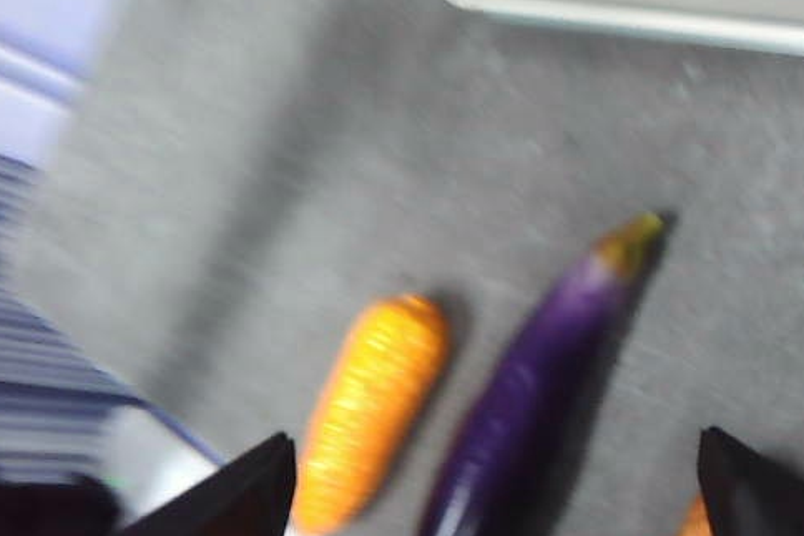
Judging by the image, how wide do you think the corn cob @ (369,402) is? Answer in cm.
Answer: ~4.8 centimeters.
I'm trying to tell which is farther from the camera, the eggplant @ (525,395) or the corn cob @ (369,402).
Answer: The corn cob.
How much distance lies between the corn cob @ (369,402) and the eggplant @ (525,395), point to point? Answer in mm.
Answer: ~93 millimeters.
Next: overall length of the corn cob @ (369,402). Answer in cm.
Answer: ~13.7 centimeters.
